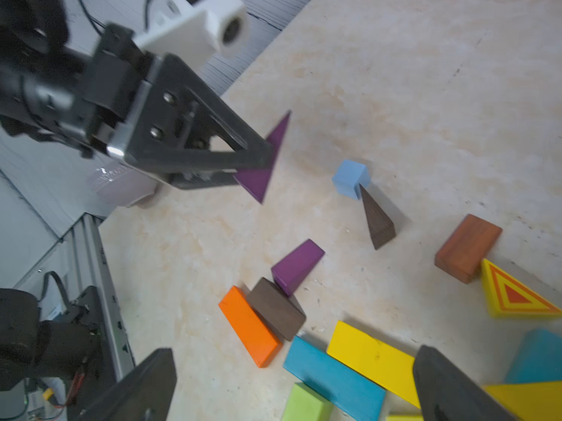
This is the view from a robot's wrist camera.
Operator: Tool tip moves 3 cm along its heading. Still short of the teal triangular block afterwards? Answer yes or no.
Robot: Yes
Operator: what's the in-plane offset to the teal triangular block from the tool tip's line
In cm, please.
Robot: right by 16.6 and down by 6.4
